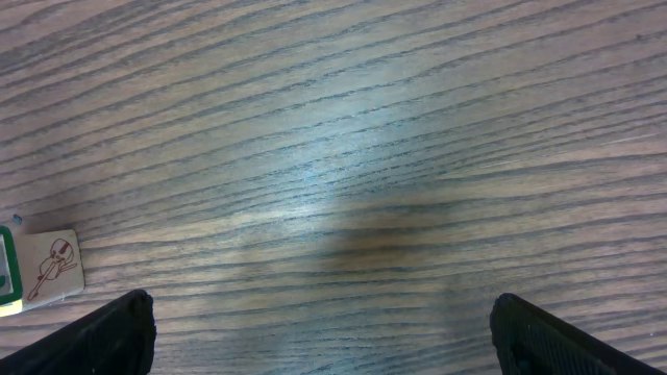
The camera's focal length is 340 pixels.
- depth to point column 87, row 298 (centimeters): 16.1
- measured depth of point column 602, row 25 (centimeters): 14.8
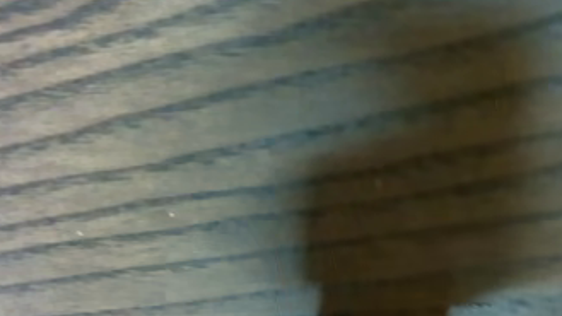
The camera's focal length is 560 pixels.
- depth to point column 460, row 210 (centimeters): 10.4
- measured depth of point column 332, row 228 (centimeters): 11.3
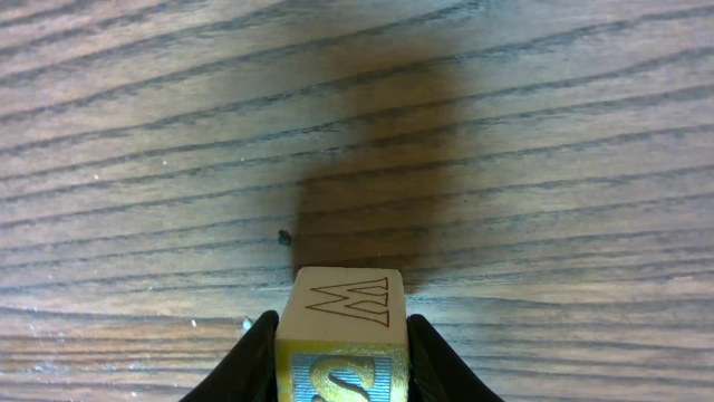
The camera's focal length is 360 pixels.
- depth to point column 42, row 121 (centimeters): 10.1
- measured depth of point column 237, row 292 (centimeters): 11.4
